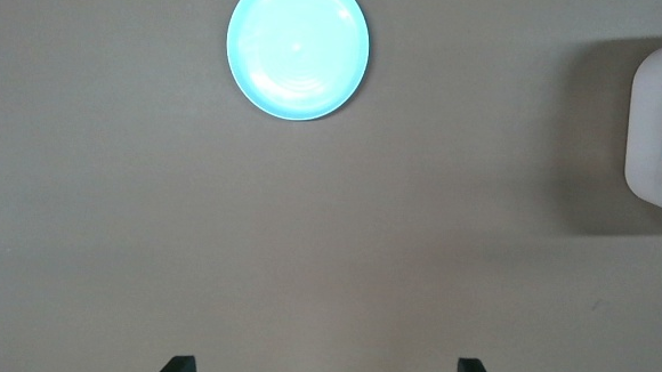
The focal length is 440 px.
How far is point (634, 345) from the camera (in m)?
0.642
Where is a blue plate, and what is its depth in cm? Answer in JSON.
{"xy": [298, 29], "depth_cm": 57.6}
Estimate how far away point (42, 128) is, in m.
0.630
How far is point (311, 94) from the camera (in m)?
0.593
